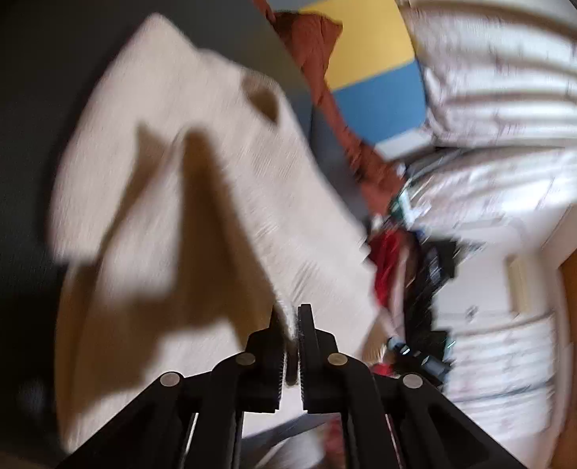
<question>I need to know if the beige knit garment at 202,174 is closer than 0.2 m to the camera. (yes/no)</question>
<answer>yes</answer>
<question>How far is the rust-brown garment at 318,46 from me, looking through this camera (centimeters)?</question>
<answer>around 53.2 cm</answer>
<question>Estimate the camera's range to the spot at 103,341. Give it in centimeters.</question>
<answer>around 8.5 cm</answer>
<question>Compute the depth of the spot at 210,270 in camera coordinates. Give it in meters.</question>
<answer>around 0.140 m</answer>
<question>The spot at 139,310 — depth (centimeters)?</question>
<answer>around 10.5 cm</answer>
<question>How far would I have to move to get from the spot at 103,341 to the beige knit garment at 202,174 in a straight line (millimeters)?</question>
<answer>around 109 mm</answer>
